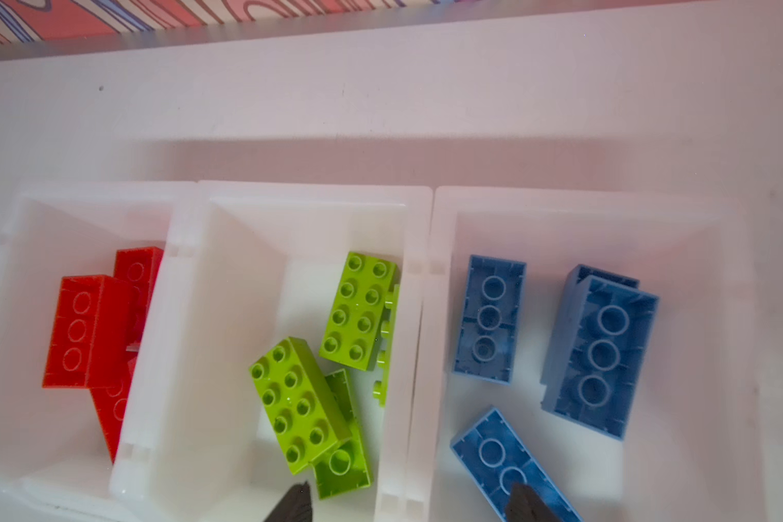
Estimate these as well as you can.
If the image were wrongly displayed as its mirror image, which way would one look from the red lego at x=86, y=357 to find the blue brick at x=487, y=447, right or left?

left

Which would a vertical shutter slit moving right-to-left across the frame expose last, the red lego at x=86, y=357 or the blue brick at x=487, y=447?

the red lego

